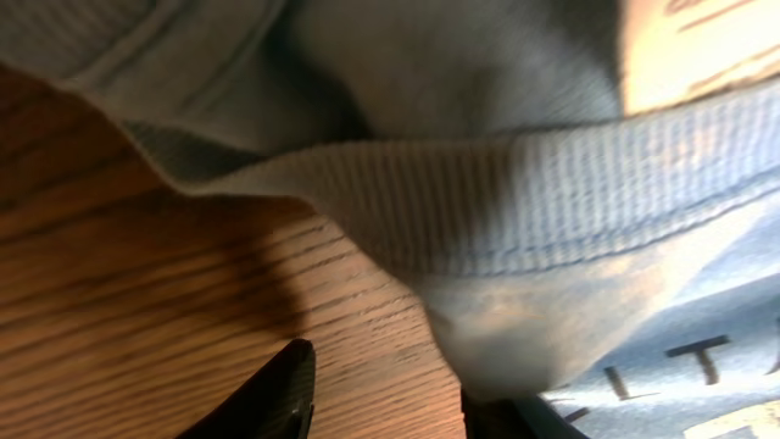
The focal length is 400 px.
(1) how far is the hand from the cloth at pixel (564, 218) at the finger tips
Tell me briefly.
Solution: The straight-line distance between the gripper tips and the cloth at pixel (564, 218) is 2.3 inches.
